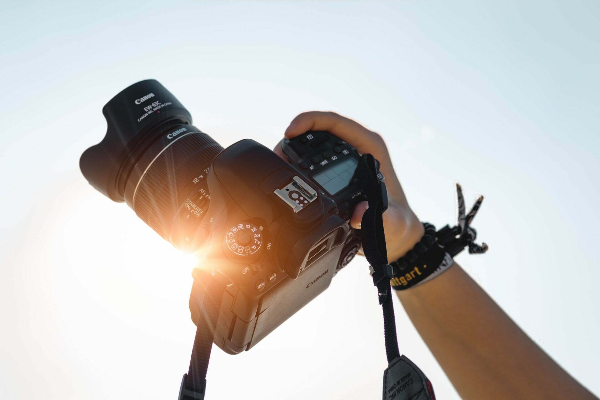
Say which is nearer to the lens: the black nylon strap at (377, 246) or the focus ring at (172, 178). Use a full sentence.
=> Comparing how far the black nylon strap at (377, 246) and the focus ring at (172, 178) are from the camera, the nearer is the black nylon strap.
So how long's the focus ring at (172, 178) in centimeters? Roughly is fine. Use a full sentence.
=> From one end to the other, the focus ring at (172, 178) is roughly 7 cm.
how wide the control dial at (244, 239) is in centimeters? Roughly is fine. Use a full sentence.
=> The control dial at (244, 239) has a width of 2 cm.
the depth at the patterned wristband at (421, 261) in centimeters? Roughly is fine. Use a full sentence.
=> The z-distance from the camera to the patterned wristband at (421, 261) is 46 cm.
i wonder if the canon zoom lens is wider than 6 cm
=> Yes.
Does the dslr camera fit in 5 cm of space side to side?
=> No.
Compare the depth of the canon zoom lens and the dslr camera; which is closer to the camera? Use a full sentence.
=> In the comparison between the canon zoom lens and the dslr camera, the closer to the camera is the dslr camera.
